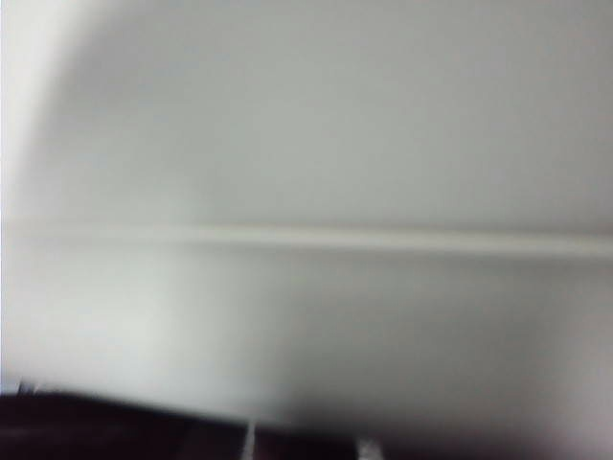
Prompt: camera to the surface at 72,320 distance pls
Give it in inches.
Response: 6.8

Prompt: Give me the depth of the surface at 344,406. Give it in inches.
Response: 5.1

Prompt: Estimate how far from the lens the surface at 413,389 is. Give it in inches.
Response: 3.8

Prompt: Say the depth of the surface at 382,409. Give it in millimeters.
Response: 125

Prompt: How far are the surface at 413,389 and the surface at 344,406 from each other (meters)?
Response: 0.040

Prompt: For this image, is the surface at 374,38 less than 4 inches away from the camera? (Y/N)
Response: N

